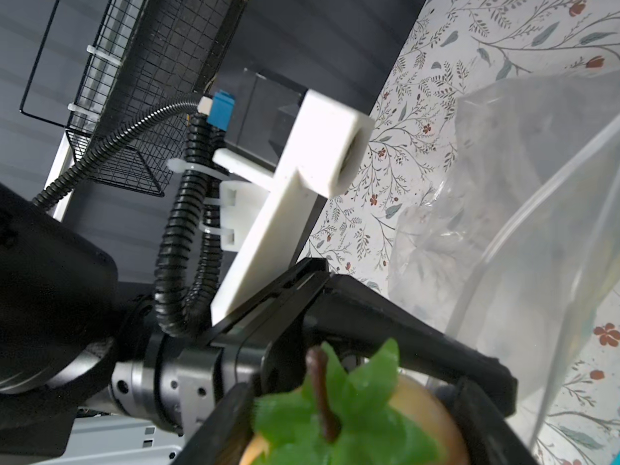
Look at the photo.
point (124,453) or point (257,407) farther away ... point (124,453)
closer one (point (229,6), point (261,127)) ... point (261,127)
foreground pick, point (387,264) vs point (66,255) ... point (66,255)
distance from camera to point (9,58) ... 44.7cm
